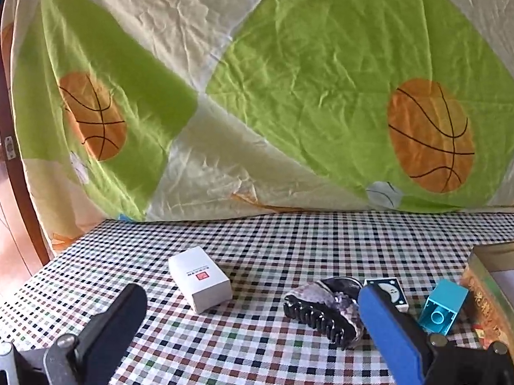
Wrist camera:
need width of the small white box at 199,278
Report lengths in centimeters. Approximately 4 centimeters.
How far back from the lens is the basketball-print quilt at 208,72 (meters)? The depth is 0.30 meters.
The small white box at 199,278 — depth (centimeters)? The camera is 24 centimeters from the small white box at 199,278.
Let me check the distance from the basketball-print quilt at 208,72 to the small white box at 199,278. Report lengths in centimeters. ~26 centimeters
